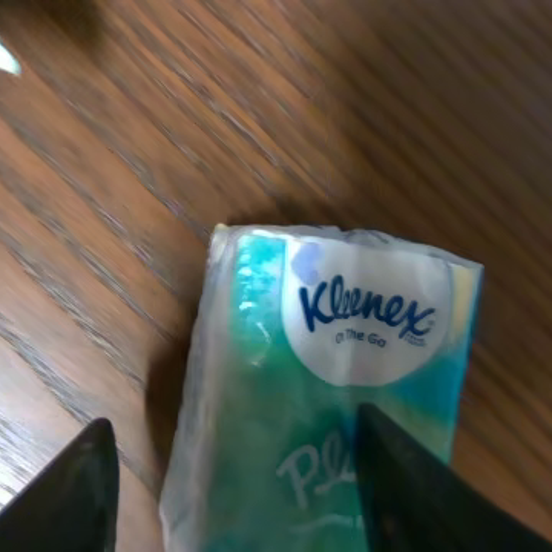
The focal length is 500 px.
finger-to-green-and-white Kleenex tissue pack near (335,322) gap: 3.4 cm
